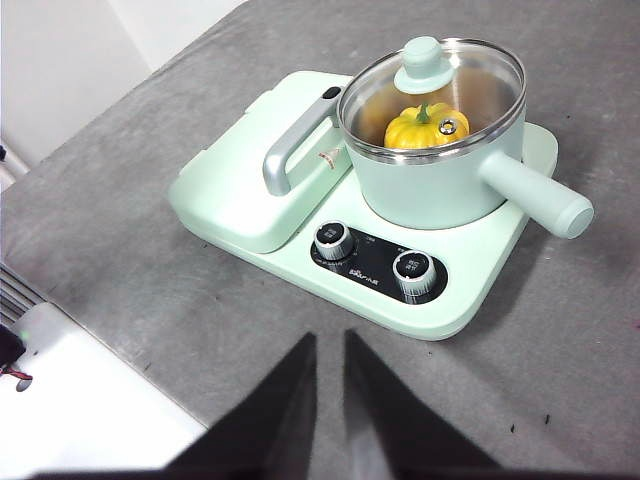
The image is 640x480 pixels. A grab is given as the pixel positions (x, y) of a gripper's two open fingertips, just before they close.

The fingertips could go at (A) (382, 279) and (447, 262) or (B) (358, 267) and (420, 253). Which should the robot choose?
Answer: A

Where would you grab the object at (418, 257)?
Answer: [[384, 283], [449, 269]]

